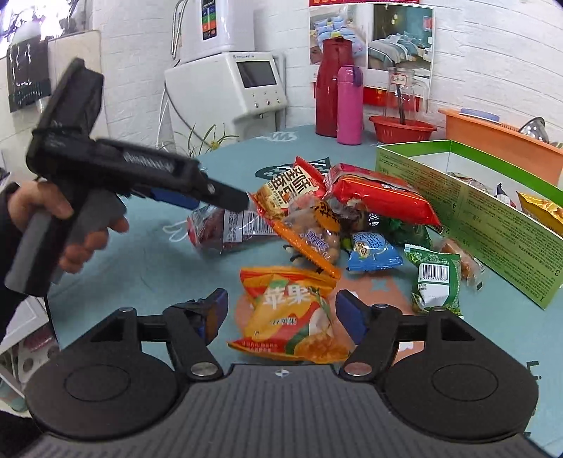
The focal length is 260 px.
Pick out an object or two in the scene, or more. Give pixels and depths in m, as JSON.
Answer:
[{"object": "orange apple-chip packet", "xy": [291, 317], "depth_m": 0.125}, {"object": "box", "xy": [493, 218], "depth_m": 0.189}, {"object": "dried-fruit bag", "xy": [225, 231], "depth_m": 0.243}]

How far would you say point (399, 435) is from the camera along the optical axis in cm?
3.5

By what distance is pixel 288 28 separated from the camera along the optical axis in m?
0.717

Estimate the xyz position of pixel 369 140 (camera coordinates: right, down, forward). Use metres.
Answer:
(0.226, -0.237, 0.642)

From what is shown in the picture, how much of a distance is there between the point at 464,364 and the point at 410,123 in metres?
0.697

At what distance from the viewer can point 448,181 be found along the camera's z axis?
0.229 m

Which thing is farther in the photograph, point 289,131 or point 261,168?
point 289,131

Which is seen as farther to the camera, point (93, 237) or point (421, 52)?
point (421, 52)

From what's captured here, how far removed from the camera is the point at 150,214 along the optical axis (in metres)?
0.339

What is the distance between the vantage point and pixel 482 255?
0.211m

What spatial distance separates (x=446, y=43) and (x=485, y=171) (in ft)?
1.439

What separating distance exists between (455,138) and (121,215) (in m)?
0.559

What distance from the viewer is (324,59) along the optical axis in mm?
608

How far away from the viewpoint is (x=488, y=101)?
0.476m

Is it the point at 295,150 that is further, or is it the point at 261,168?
the point at 295,150

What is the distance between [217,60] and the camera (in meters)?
0.678

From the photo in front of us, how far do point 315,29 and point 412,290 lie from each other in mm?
836

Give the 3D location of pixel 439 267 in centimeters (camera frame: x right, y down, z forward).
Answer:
(11.6, 2.8, 16.9)
